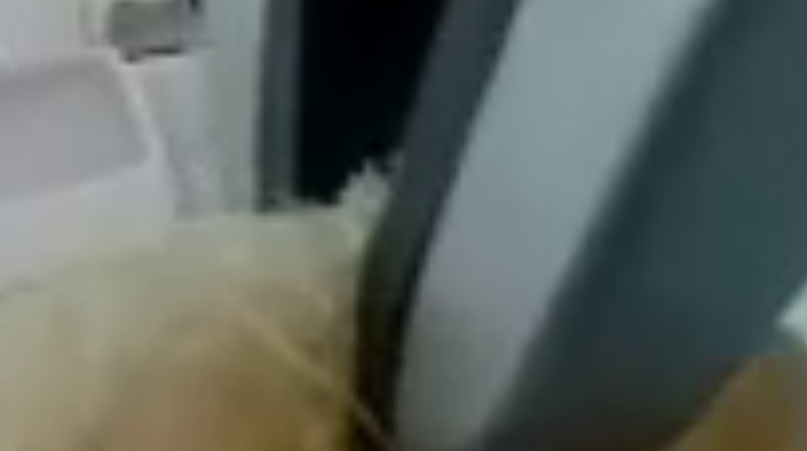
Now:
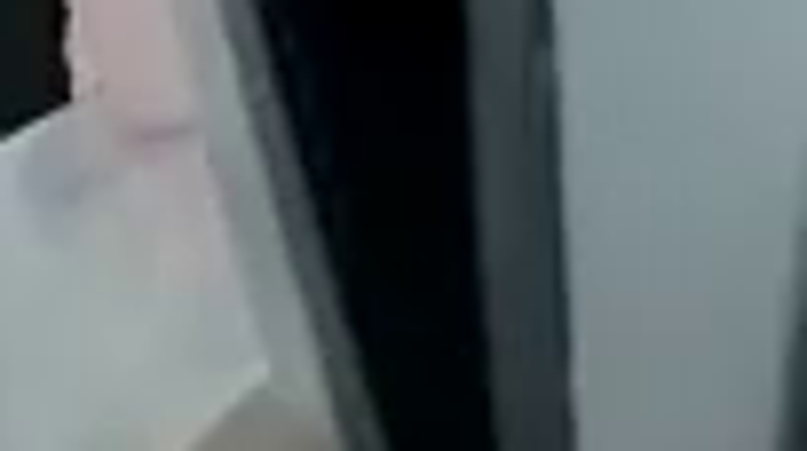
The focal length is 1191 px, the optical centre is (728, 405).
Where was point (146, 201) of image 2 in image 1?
hidden
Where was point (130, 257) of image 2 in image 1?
hidden
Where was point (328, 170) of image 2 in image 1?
moved
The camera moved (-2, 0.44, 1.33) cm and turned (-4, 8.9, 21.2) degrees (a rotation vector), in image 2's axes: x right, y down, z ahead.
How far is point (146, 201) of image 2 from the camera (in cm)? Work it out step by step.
Match in image 1: hidden, so can't triangulate
Depth by eye: about 42.9 cm
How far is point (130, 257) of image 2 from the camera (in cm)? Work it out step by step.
Match in image 1: hidden, so can't triangulate
Depth by eye: about 39.1 cm
